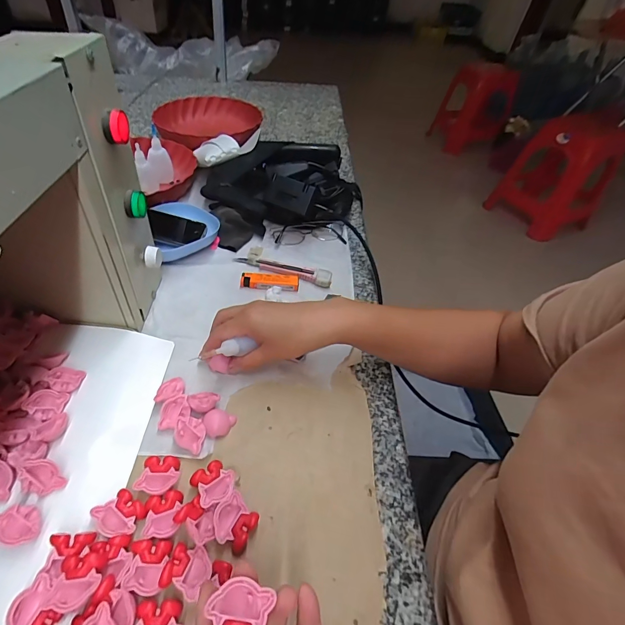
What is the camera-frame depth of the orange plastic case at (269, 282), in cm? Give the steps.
Edges: (240, 279), (298, 283)
Actual size parallel to the image plane: about 8.3 cm
Size in pixels = sqrt((298 - 240)^2 + (283 - 279)^2) = 58 px
Focal length: about 360 px
Depth = focal length * actual size / size in pixels = 360 * 8.3 / 58 = 51.5 cm
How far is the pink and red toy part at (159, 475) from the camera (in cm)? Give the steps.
Edges: (134, 482), (177, 482)
Actual size parallel to the image plane: about 3.8 cm
Size in pixels = 177 - 134 = 43 px
Depth = focal length * actual size / size in pixels = 360 * 3.8 / 43 = 31.8 cm
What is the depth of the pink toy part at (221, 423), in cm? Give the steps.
Edges: (202, 421), (236, 421)
Actual size parallel to the image plane: about 3.4 cm
Size in pixels = 236 - 202 = 34 px
Depth = focal length * actual size / size in pixels = 360 * 3.4 / 34 = 36.0 cm
